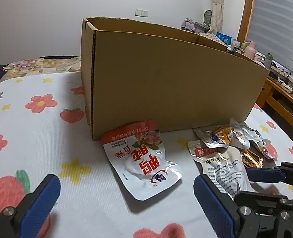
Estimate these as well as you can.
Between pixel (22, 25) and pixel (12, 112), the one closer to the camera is pixel (12, 112).
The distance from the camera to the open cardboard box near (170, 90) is 17.7 centimetres.
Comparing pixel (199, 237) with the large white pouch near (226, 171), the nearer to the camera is pixel (199, 237).
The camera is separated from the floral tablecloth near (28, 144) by 15.4 centimetres.
